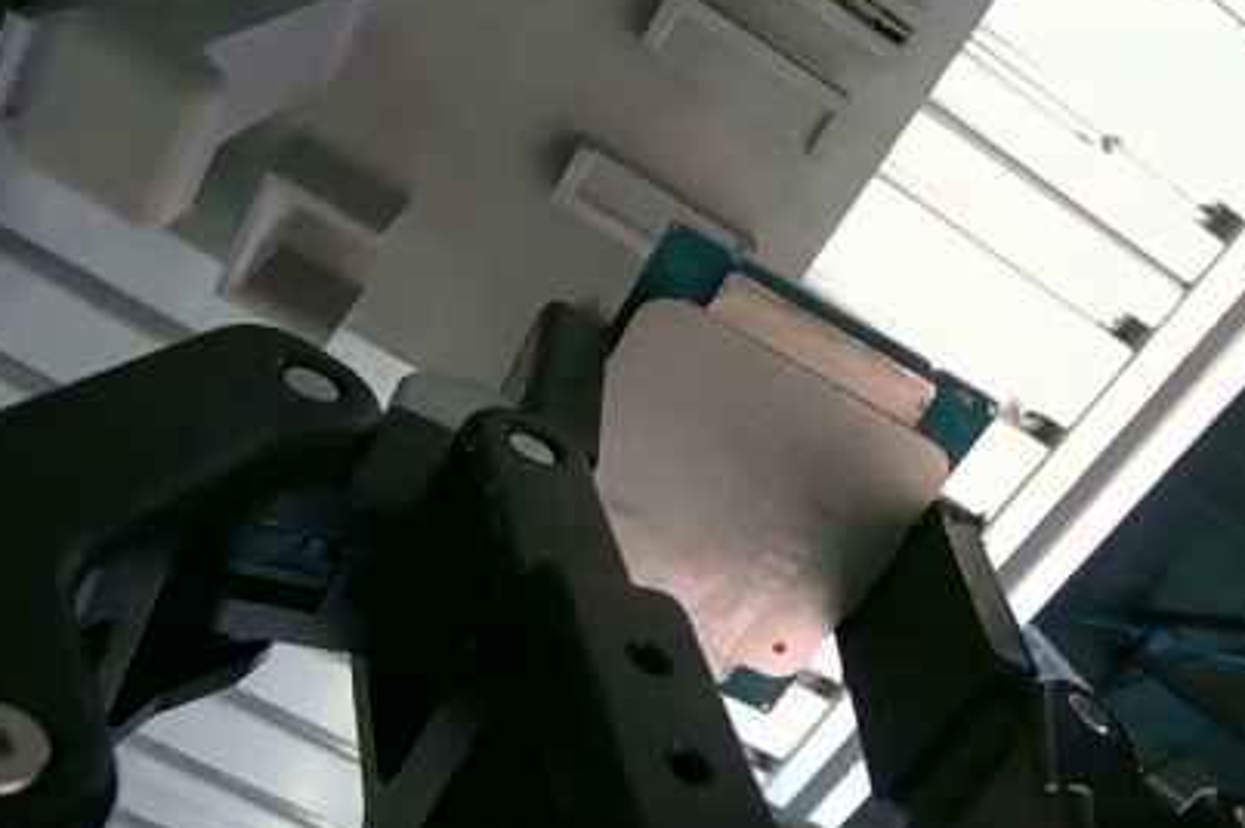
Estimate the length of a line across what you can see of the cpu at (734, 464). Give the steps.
Physical size ≈ 4.2 cm
Edges: (606, 369), (879, 571)
Apparent size = √((879 − 606)² + (571 − 369)²) = 340 px
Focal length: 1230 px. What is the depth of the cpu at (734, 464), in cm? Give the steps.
Distance = focal length × physical size ÷ apparent size = 1230 × 4.2 ÷ 340 = 15.2 cm
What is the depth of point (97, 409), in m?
0.089
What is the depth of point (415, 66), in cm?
33.4
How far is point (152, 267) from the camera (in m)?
0.367
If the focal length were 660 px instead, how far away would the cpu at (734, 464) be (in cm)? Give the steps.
Distance = focal length × physical size ÷ apparent size = 660 × 4.2 ÷ 340 = 8.2 cm
